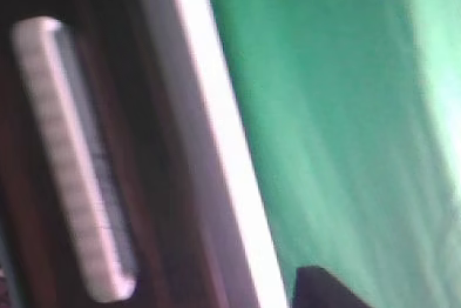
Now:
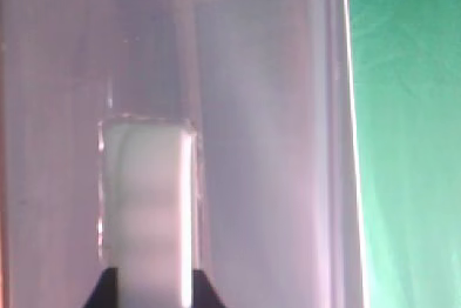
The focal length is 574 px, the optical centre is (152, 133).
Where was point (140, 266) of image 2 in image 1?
moved
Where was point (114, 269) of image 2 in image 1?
on the gripper
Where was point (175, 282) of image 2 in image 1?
moved
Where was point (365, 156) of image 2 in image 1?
[281, 69]
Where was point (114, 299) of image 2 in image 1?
on the gripper
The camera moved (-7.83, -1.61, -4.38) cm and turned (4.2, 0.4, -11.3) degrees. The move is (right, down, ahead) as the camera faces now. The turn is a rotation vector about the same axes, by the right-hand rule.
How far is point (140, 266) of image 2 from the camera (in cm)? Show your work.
Same point in image 1: it moved, so can't triangulate
Depth by eye ≈ 10.0 cm
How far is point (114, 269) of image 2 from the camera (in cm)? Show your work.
Same point in image 1: it moves with the camera, so can't triangulate
Depth by eye ≈ 10.5 cm
